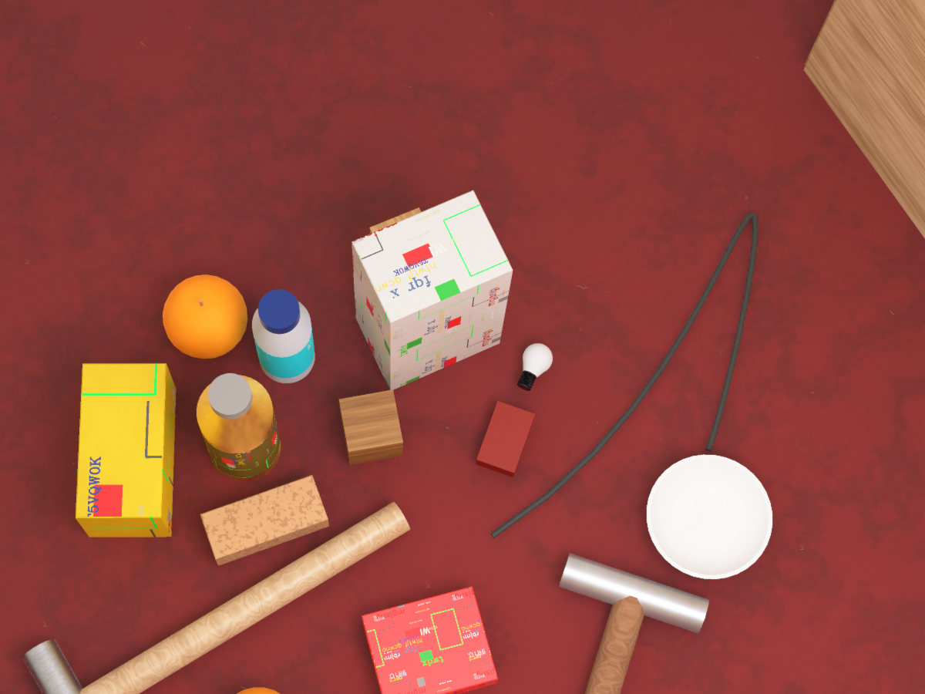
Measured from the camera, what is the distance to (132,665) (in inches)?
57.33

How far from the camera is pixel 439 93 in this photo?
162.2 cm

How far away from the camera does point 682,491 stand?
1527 millimetres

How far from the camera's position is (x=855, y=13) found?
59.14 inches

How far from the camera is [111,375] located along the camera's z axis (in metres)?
1.470

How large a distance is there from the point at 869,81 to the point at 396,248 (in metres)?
0.415

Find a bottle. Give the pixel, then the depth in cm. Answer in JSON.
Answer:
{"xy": [239, 427], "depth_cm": 140.4}

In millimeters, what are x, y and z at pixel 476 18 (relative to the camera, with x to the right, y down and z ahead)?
(12, -272, 1643)

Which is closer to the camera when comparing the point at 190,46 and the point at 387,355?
the point at 387,355

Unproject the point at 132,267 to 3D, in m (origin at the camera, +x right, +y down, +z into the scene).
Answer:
(-0.261, -0.062, 1.570)

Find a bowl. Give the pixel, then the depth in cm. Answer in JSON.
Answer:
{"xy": [709, 517], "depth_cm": 152.4}

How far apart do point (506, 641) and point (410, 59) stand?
0.483 m

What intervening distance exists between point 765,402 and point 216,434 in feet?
1.435

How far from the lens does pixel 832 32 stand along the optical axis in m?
1.554

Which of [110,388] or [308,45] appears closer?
[110,388]

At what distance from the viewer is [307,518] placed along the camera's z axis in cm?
148.9

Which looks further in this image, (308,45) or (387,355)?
(308,45)

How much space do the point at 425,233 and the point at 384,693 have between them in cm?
34.0

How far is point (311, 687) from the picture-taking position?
4.856 feet
